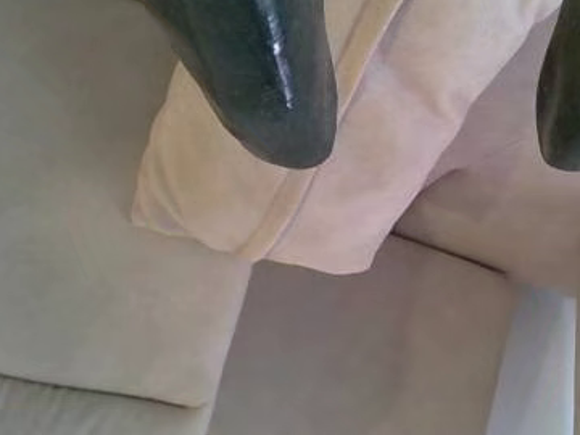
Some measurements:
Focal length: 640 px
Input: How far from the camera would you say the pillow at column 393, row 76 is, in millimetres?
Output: 487 millimetres
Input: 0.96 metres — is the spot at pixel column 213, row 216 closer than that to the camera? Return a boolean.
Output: true
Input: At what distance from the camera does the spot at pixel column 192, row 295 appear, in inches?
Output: 27.3 inches
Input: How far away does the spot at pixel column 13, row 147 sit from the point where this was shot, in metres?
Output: 0.656 metres
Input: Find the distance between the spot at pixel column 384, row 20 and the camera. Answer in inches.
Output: 17.8 inches
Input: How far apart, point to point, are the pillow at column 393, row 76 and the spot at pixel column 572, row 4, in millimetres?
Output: 416 millimetres
